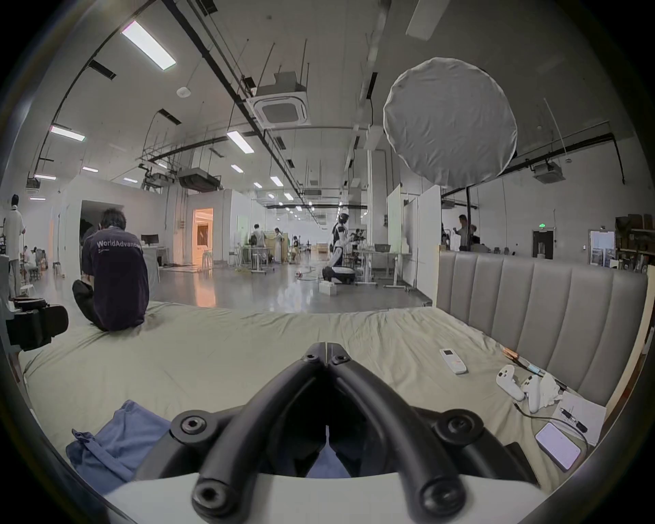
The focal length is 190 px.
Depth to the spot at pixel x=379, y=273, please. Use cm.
approx. 541.9 centimetres
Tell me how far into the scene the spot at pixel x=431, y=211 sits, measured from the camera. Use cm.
approx. 269.6 centimetres
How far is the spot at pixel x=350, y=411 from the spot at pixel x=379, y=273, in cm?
approx. 555.2 centimetres
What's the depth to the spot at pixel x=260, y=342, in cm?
approx. 68.2 centimetres
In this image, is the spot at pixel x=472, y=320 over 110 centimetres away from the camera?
no
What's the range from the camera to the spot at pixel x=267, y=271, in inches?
approx. 222.5 inches
